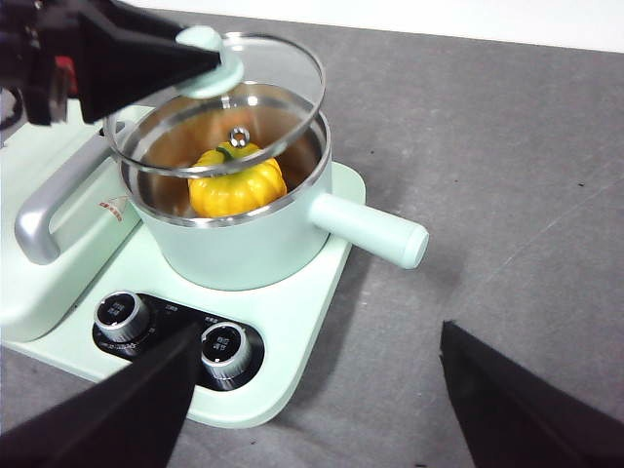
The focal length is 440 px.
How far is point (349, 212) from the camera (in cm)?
30.4
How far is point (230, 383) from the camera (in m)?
0.294
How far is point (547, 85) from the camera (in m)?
0.584
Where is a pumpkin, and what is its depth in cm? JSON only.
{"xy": [239, 192], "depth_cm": 35.0}
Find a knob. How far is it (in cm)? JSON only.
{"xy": [122, 316], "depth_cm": 31.1}
